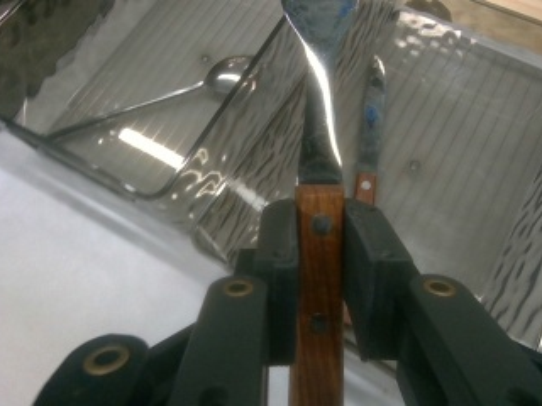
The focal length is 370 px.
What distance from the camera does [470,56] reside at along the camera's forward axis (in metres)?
0.28

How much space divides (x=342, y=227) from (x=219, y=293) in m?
0.03

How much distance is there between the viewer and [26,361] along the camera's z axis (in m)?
0.23

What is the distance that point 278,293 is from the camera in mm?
70

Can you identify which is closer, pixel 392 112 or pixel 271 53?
pixel 271 53

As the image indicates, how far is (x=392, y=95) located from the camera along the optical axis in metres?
0.28

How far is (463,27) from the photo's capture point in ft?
0.95

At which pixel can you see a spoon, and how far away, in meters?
[217,80], 0.289 meters

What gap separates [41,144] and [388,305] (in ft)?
0.64

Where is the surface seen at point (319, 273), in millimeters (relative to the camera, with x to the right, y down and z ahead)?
(11, 16, 83)

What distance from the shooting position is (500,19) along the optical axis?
267 mm

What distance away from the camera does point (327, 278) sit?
0.272ft

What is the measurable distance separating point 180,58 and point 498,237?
0.27 metres

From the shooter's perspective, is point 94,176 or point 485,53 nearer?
point 94,176

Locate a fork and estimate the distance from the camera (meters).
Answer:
(317, 127), 0.089 meters

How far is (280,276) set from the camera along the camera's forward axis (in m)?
0.07

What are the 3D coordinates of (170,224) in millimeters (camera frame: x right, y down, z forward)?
(-62, 13, 230)

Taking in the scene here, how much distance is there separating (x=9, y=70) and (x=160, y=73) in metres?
0.10

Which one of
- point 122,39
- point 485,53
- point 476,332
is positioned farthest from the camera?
point 122,39
